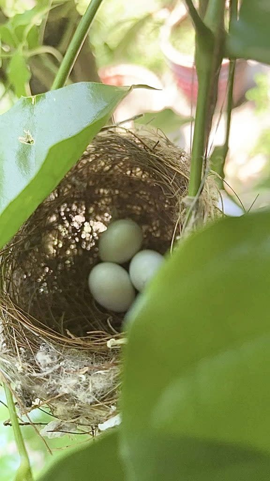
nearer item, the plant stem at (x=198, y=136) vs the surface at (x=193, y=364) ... The surface at (x=193, y=364)
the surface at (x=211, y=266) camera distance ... 19.0 centimeters
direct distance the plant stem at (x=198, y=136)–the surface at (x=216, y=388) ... 10.4 centimeters
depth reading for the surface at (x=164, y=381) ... 19.0 centimeters
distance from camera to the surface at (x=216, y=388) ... 19.4 centimeters
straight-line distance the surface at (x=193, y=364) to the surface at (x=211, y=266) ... 2.8 centimeters
